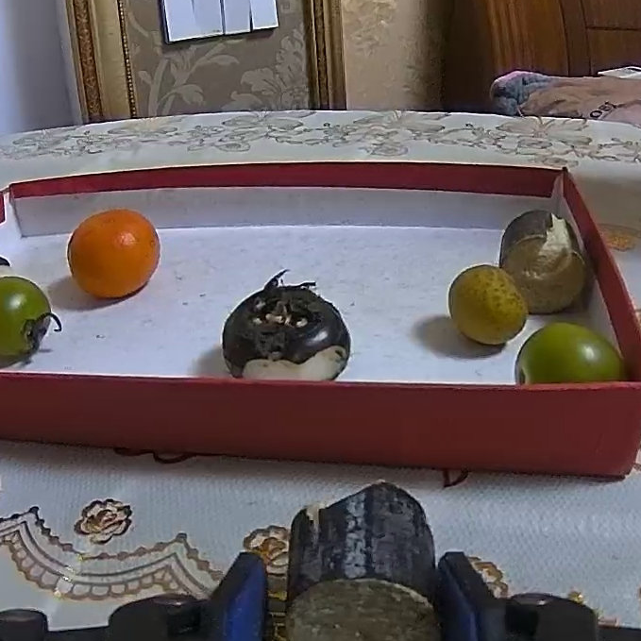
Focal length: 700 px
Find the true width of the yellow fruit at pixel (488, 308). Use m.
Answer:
0.026
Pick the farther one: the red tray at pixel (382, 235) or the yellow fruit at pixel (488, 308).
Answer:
red tray
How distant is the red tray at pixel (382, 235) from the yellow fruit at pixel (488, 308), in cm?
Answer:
11.3
